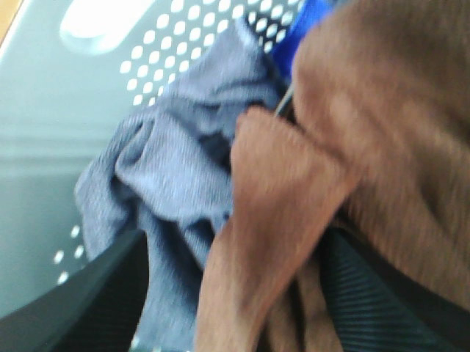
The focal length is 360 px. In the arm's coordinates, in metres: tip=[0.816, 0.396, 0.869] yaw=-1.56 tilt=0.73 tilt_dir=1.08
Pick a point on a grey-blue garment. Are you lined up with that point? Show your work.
Grey-blue garment: pixel (161, 183)
Where the gripper would land if it went straight down: (237, 253)
Offset right in the image ~ -0.057 m
Offset up in the image ~ 0.018 m
Image right, in the arm's axes = (cos(yaw), sin(yaw)) = (cos(-1.56), sin(-1.56)) = (0.011, -1.000)
Image up, in the arm's axes = (-sin(yaw), cos(yaw)) = (1.000, 0.011)
Move = offset right * image right + offset up * image up = -0.057 * (0.011, -1.000) + 0.018 * (1.000, 0.011) = (0.017, 0.057) m
Goal = tip + move = (0.816, 0.396) + (0.017, 0.057) = (0.833, 0.453) m
Distance to move = sqrt(0.017**2 + 0.057**2) = 0.059 m
Lined up (within 0.02 m)? 0.059 >= 0.02, so no
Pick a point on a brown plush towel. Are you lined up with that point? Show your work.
Brown plush towel: pixel (381, 146)
Where the gripper would land if it went straight down: (237, 253)
Offset right in the image ~ 0.037 m
Offset up in the image ~ 0.037 m
Image right, in the arm's axes = (cos(yaw), sin(yaw)) = (cos(-1.56), sin(-1.56)) = (0.011, -1.000)
Image up, in the arm's axes = (-sin(yaw), cos(yaw)) = (1.000, 0.011)
Move = offset right * image right + offset up * image up = 0.037 * (0.011, -1.000) + 0.037 * (1.000, 0.011) = (0.037, -0.037) m
Goal = tip + move = (0.816, 0.396) + (0.037, -0.037) = (0.853, 0.359) m
Distance to move = sqrt(0.037**2 + (-0.037)**2) = 0.052 m
Lined up (within 0.02 m)? 0.052 >= 0.02, so no
